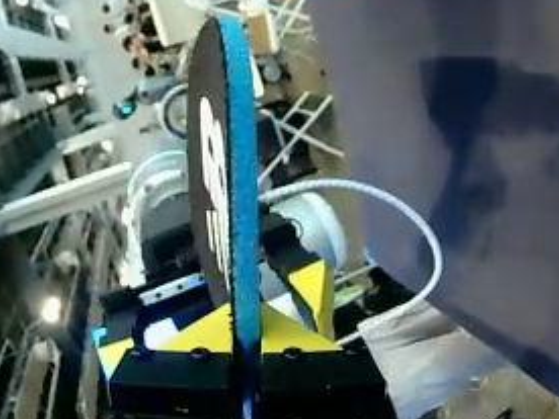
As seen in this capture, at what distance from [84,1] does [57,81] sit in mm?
1775

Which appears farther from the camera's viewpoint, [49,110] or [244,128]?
[49,110]

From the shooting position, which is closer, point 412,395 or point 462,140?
point 462,140

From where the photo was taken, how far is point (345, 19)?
0.718 metres

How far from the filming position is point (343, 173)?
3.119 metres

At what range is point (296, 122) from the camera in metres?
3.285

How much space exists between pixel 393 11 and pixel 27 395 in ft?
25.305

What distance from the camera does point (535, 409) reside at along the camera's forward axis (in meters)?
1.749

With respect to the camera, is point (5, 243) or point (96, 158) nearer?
point (5, 243)

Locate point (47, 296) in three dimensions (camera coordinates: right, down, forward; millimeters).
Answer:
(-4221, 1743, 6972)

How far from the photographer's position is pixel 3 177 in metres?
6.938

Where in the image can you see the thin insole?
(223, 179)

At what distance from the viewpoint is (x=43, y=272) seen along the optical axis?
7166 millimetres

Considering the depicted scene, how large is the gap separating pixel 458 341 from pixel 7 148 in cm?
852.1

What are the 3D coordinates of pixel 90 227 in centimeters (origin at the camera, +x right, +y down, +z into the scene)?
(-371.4, 44.0, 786.0)

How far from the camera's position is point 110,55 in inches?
277.77

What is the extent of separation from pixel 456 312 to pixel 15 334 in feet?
24.939

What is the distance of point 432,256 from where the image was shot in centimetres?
76.6
